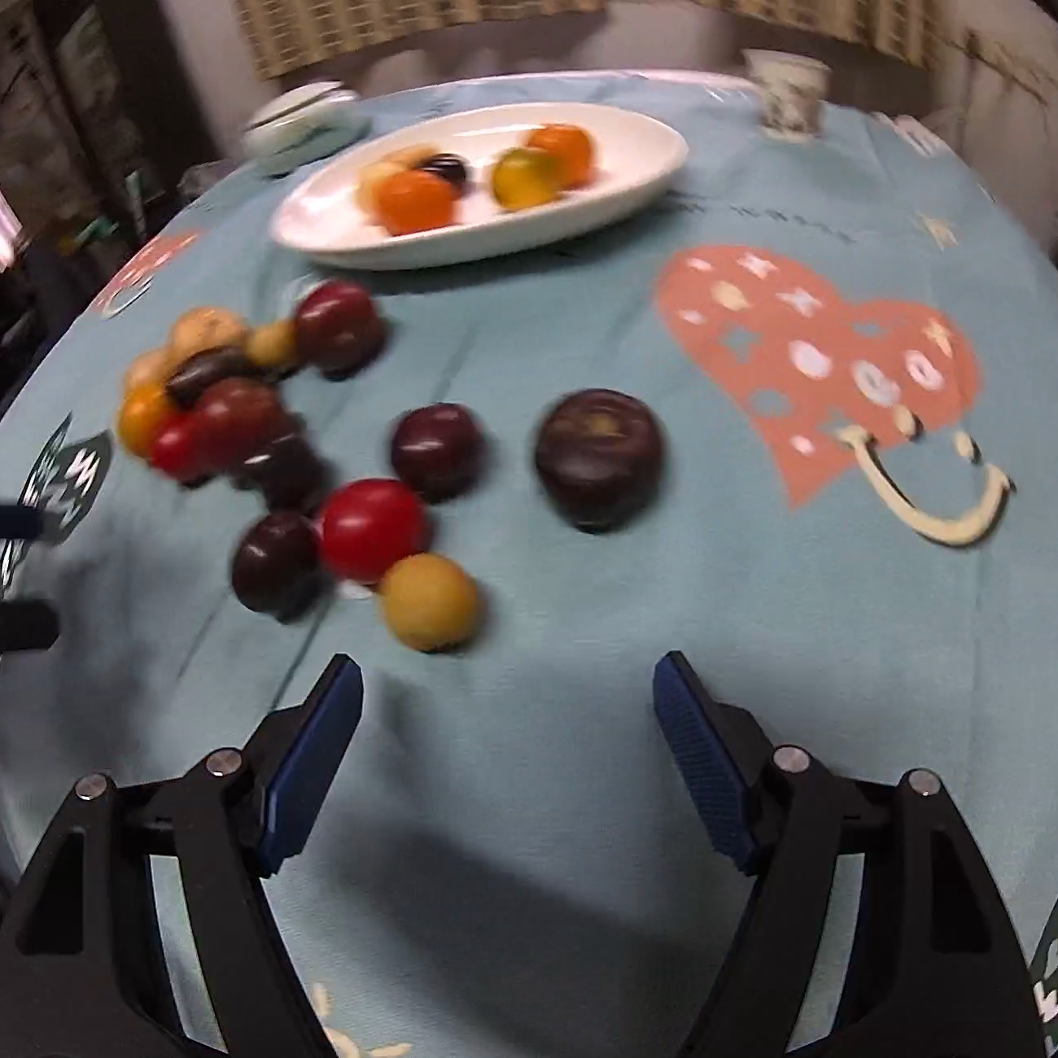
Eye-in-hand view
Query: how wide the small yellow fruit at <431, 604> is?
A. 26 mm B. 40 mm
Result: A
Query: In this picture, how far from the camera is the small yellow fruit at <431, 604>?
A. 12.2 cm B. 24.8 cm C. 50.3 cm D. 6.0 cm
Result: A
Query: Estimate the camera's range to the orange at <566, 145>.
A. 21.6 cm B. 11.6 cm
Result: A
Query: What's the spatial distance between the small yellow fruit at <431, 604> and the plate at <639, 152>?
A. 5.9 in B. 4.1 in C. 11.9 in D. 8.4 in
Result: C
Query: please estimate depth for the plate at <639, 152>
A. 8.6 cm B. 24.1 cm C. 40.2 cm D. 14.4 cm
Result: B
